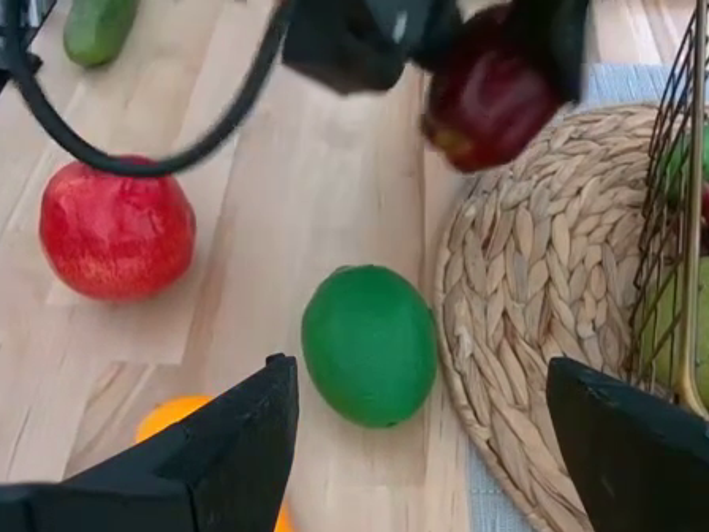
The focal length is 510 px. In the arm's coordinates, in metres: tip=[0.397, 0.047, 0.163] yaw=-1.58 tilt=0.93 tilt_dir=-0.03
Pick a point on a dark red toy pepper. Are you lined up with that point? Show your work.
Dark red toy pepper: pixel (494, 97)
Where the gripper would land if lowered vertically: (396, 511)
Gap right in the image: about 0.040 m
Gap up in the image: about 0.151 m
Image right, in the arm's axes = (cos(yaw), sin(yaw)) = (cos(-1.58), sin(-1.58)) = (-0.009, -1.000)
Image up, in the arm's axes = (-sin(yaw), cos(yaw)) = (1.000, -0.009)
Move = gap right * image right + gap up * image up = 0.040 * (-0.009, -1.000) + 0.151 * (1.000, -0.009) = (0.151, -0.041) m
Target = tip + move = (0.397, 0.047) + (0.151, -0.041) = (0.548, 0.006) m
Distance to move = sqrt(0.151^2 + (-0.041)^2) = 0.156 m
Lined up (within 0.02 m)? 0.156 >= 0.02, so no
